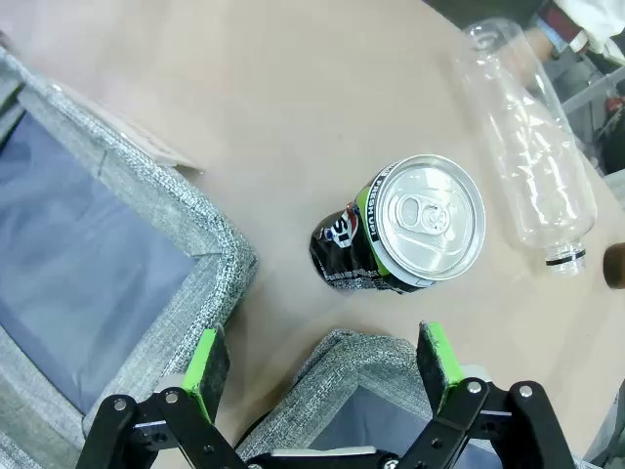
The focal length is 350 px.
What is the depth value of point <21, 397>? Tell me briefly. 192 mm from the camera.
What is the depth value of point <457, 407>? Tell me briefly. 85 mm from the camera.
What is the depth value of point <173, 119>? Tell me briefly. 258 mm from the camera.
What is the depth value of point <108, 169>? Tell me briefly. 222 mm from the camera.
